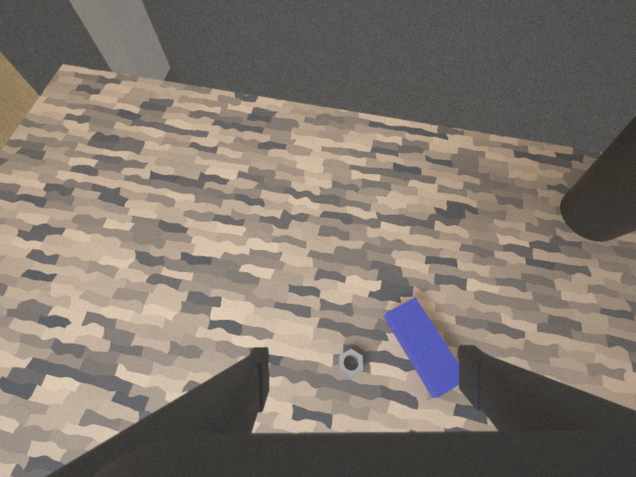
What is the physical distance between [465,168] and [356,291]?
0.615 ft

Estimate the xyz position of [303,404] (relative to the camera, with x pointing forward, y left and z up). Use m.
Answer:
(0.291, 0.012, -0.135)

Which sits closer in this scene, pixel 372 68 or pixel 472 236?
pixel 472 236

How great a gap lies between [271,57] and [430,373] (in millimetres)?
1809

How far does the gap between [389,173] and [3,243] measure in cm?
39.2

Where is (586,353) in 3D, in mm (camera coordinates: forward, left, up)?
(311, -233, -100)

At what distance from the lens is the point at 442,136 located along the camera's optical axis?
0.409 metres

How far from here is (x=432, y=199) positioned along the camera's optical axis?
37.4 centimetres

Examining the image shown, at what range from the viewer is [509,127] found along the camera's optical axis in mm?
1599

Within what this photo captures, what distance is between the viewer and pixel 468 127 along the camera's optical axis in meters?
1.596

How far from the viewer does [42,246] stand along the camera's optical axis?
1.132 ft

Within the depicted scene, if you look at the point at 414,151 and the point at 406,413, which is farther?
the point at 414,151

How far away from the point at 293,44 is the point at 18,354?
185.2 cm

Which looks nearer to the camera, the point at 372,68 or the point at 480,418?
the point at 480,418

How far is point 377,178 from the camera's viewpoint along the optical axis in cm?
38.4

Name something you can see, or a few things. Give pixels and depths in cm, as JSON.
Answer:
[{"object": "block", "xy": [424, 347], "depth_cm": 29.6}, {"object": "nut", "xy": [359, 361], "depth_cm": 29.6}]

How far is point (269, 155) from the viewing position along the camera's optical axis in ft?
1.293

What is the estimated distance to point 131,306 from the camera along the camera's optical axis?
32.2cm
